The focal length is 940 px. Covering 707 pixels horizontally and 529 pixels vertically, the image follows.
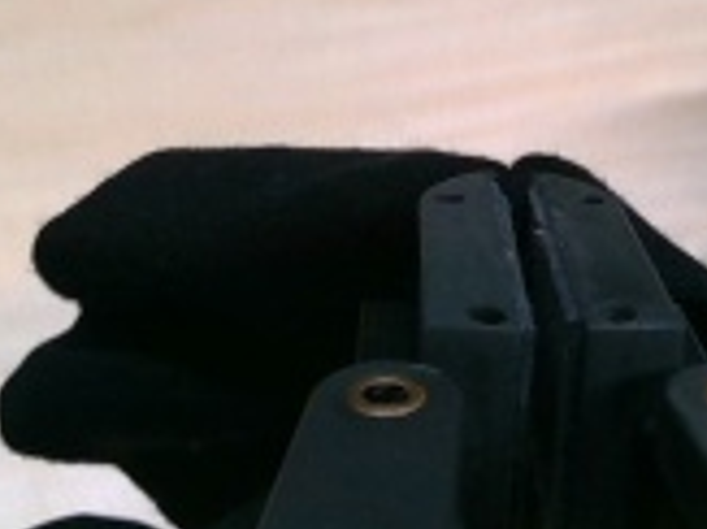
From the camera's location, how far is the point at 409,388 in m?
0.078

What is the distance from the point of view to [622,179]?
300 mm

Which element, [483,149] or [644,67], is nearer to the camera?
[483,149]

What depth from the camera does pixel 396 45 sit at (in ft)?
1.053

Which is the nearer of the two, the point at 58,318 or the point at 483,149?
the point at 58,318

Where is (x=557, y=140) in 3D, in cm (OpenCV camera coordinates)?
(6.8, -4.1, 30.7)

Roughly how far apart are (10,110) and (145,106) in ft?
0.129

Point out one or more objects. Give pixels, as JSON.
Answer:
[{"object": "black sock", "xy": [245, 244]}]

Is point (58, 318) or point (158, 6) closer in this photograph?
point (58, 318)

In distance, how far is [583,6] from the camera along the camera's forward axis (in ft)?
1.111

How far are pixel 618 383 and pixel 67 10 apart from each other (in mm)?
278

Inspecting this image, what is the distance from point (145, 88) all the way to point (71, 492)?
12.8 cm

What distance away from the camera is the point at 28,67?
0.304 m

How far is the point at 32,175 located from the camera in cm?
28.4

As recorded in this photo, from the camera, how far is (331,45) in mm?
319

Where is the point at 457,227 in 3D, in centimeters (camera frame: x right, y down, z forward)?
(1.1, -0.4, 10.2)

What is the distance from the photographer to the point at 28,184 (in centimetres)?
28.3

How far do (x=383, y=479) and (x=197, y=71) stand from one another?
0.259m
